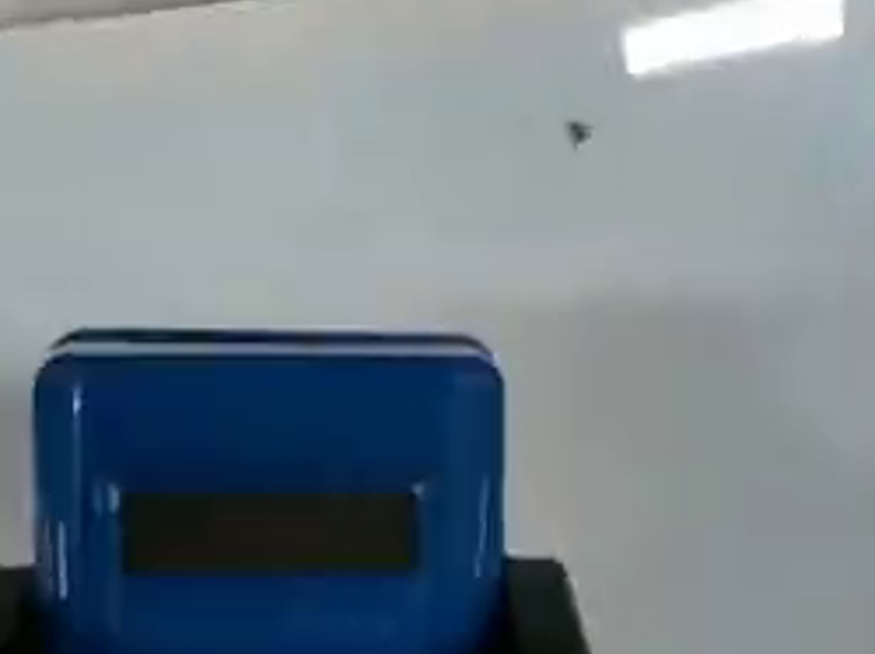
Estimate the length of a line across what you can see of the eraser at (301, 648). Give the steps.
Actual size: about 4.3 cm
Endpoints: (54, 648), (477, 648)
Apparent size = 477 - 54 = 423 px
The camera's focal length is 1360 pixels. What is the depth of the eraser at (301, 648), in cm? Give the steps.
Depth = focal length * actual size / apparent size = 1360 * 4.3 / 423 = 13.8 cm
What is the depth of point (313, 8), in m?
0.257
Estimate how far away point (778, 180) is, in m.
0.250
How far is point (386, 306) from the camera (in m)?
0.255
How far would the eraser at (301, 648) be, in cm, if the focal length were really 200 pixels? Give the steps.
Depth = focal length * actual size / apparent size = 200 * 4.3 / 423 = 2.0 cm
